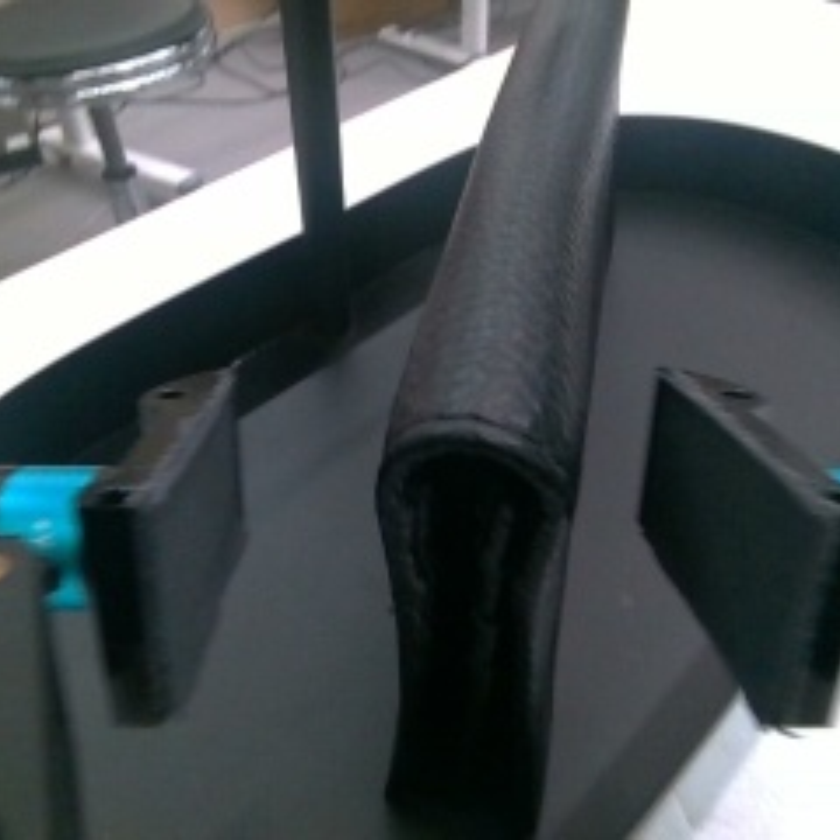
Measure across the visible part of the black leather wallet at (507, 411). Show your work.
Physical size ≈ 1.7 cm
Edges: (398, 398), (586, 421)
Apparent size = √((586 − 398)² + (421 − 398)²) = 189 px
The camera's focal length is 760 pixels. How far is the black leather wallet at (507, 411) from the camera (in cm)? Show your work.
Distance = focal length × physical size ÷ apparent size = 760 × 1.7 ÷ 189 = 6.8 cm
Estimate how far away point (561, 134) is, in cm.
10.2
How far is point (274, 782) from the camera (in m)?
0.14
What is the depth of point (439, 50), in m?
2.12
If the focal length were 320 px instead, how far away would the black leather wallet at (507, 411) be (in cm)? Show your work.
Distance = focal length × physical size ÷ apparent size = 320 × 1.7 ÷ 189 = 2.9 cm
